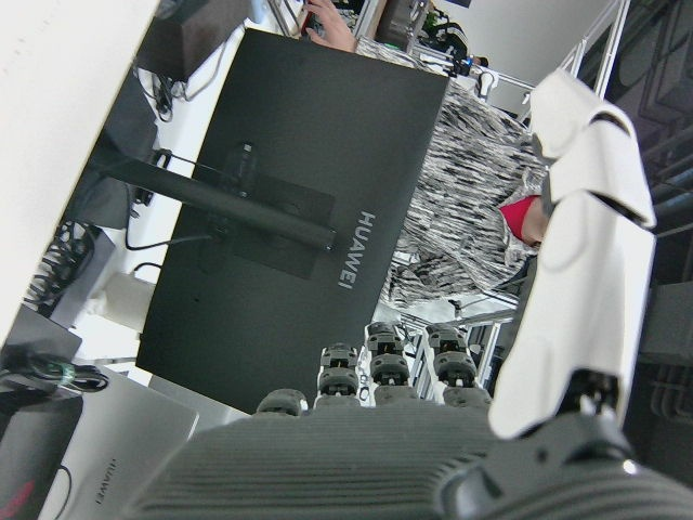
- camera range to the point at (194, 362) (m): 0.717
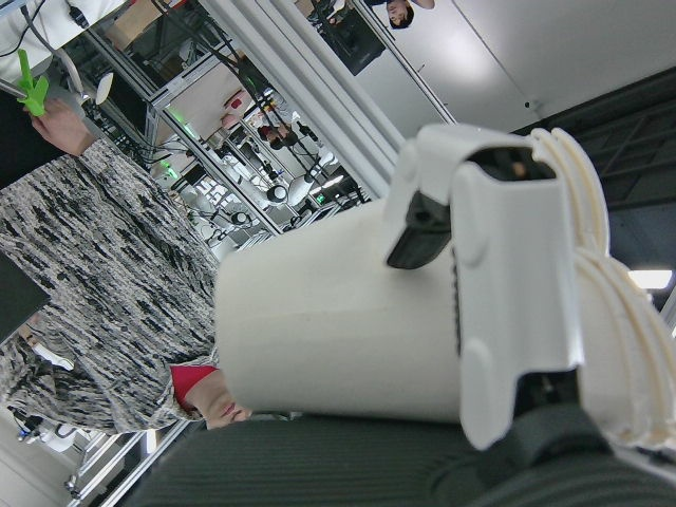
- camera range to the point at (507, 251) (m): 0.073
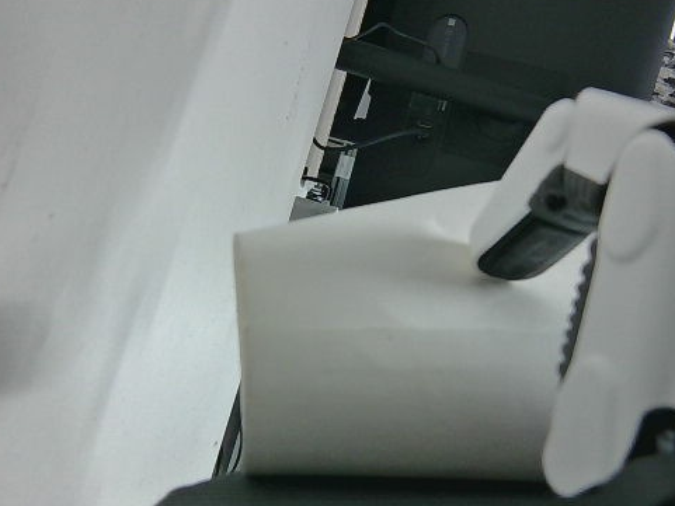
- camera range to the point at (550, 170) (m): 0.106
